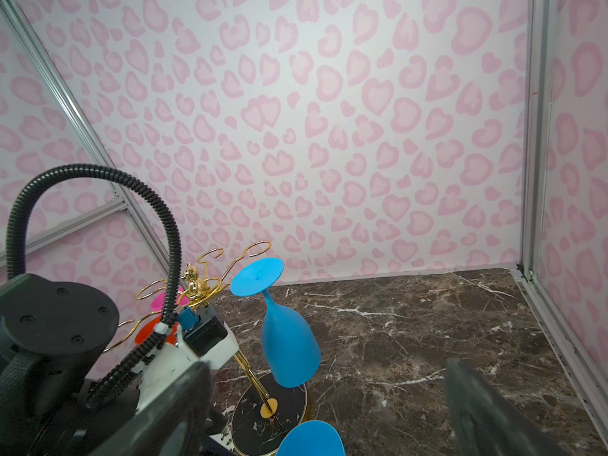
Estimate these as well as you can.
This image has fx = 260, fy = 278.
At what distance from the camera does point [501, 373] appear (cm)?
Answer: 41.9 centimeters
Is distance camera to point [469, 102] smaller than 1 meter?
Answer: Yes
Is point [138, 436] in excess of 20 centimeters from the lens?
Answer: No
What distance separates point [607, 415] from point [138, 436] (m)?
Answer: 0.589 meters
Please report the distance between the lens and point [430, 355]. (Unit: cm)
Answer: 49.4 centimeters
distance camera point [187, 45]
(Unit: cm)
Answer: 68.0 centimeters
